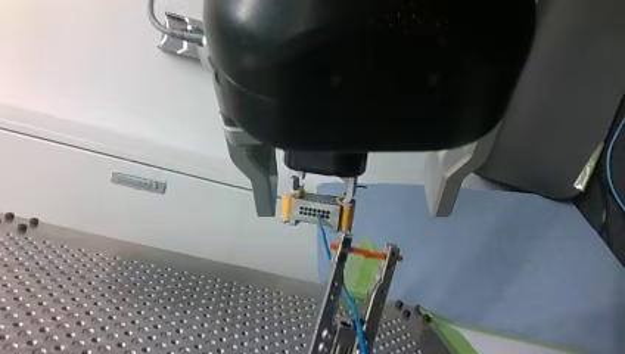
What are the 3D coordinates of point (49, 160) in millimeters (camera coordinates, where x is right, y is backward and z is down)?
(-596, -999, -69)

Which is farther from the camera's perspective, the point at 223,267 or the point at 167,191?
the point at 167,191

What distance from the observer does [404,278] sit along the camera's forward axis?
88.0 centimetres

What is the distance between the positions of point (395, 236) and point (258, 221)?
33.0cm

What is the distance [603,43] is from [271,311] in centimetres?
108.4

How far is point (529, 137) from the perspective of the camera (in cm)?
120.2

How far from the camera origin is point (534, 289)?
0.88 m

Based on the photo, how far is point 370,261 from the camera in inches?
25.96

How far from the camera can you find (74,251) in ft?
1.70

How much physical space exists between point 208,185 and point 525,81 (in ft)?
2.94

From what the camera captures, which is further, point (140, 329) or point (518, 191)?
point (518, 191)

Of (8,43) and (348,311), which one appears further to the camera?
(8,43)

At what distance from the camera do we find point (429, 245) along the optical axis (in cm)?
95.8

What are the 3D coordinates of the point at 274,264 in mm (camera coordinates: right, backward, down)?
(-105, -1098, 181)

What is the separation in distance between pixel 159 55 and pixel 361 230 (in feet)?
2.47

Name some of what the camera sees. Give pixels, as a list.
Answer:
- blue cable (325, 244)

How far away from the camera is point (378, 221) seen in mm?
1005

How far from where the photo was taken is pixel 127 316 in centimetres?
41.7
